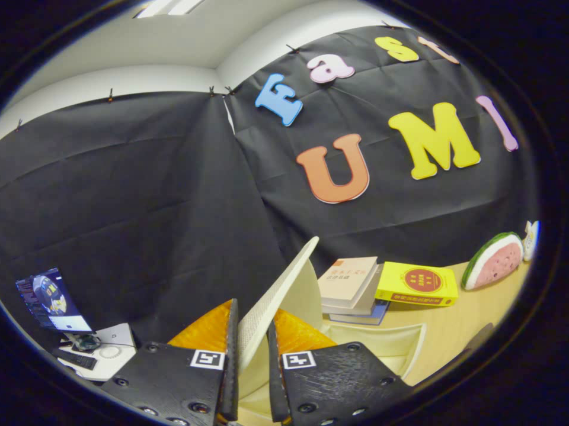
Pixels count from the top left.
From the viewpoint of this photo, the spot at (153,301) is 66.0 cm away.
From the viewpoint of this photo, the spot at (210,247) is 87.4 cm away.
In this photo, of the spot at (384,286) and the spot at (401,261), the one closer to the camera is the spot at (384,286).
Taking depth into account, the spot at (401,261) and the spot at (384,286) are 37.0 cm apart.
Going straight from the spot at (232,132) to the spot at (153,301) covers 120.6 cm.
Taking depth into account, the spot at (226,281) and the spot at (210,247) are 22.6 cm apart.
